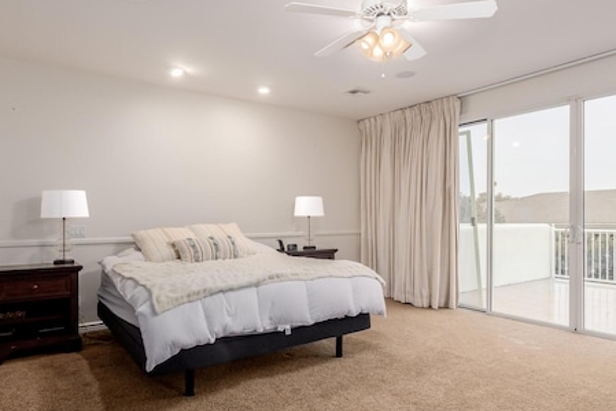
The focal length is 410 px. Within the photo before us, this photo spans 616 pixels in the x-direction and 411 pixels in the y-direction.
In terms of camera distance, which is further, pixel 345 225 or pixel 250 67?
pixel 345 225

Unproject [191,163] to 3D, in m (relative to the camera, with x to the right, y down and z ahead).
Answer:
(-1.31, -0.46, 4.54)

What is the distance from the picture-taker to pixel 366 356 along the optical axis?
3.21m

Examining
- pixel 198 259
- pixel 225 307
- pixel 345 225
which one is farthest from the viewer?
pixel 345 225

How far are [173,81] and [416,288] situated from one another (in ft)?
12.0

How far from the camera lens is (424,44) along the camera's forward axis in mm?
3477

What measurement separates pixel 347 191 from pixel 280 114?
1.48m

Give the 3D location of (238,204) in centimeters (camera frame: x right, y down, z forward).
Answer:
(-84, 0, 487)

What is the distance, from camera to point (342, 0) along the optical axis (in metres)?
2.75

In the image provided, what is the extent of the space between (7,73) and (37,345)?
2.39 meters

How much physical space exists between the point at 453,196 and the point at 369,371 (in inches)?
103

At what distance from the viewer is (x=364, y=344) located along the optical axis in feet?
11.6

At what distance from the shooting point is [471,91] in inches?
188

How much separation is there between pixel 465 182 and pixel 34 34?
456cm

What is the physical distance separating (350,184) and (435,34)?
2.90 meters

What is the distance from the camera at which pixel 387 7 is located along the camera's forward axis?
2.49 meters

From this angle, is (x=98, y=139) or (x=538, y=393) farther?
(x=98, y=139)

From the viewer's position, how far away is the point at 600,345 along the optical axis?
3.59 meters

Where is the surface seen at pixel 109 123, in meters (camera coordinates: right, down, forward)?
(-2.00, -0.81, 4.03)

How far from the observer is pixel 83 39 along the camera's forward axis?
10.5 feet

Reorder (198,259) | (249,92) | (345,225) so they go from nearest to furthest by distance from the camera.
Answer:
(198,259)
(249,92)
(345,225)

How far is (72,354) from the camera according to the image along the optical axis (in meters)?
3.17

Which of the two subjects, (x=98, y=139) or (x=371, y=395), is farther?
(x=98, y=139)
